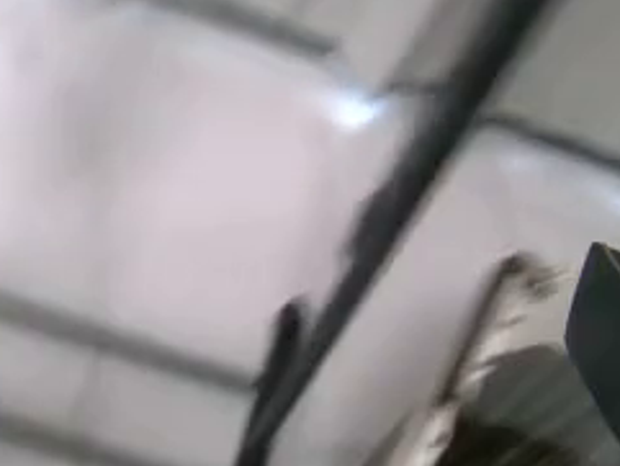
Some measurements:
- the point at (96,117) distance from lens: 118.7 centimeters.
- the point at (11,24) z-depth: 123.6 centimeters.
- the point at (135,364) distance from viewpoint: 100.7 centimeters.
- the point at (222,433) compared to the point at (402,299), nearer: The point at (222,433).
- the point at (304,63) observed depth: 132.3 centimeters.
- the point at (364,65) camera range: 127.1 centimeters.
